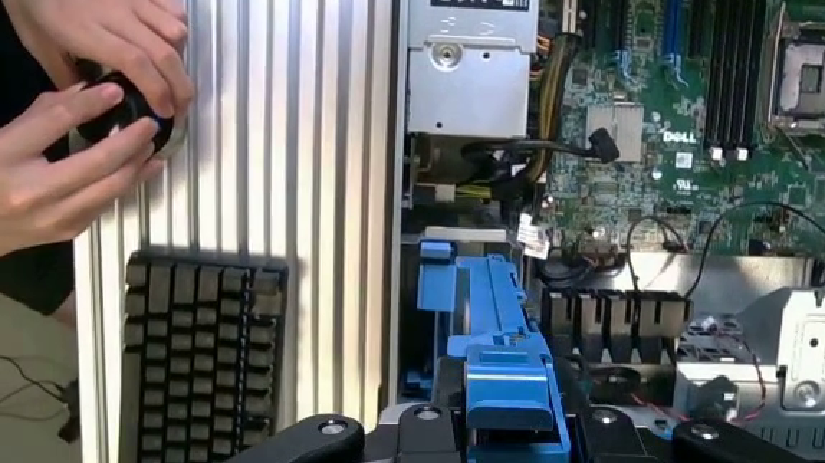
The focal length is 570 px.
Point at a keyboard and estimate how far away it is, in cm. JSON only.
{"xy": [201, 358], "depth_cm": 44.6}
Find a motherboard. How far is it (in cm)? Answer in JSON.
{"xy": [690, 58], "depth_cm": 44.0}
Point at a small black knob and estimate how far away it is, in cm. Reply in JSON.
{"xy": [121, 109], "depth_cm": 39.8}
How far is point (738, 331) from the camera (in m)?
0.453
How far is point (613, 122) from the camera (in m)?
0.434
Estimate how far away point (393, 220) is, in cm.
29.9
